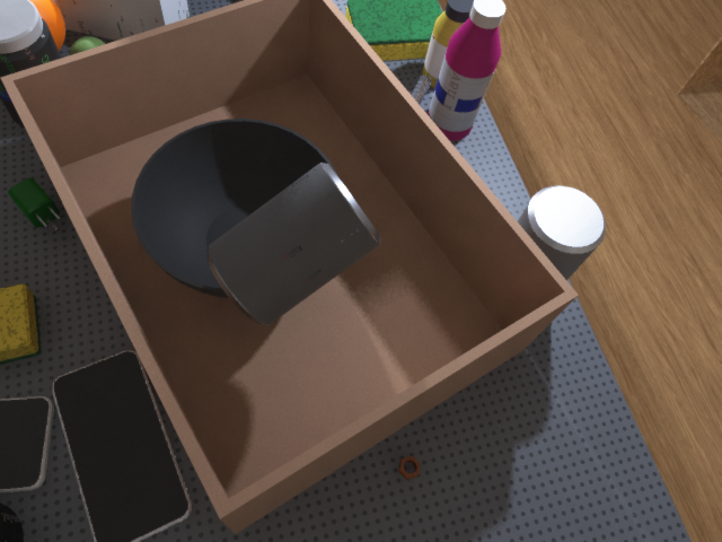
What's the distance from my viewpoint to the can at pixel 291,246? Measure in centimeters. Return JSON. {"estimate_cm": 40.7}
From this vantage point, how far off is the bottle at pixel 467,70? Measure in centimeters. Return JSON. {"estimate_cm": 58.4}
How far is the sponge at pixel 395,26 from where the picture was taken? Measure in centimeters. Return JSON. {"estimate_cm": 70.4}
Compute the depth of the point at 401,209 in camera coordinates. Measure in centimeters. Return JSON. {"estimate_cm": 61.9}
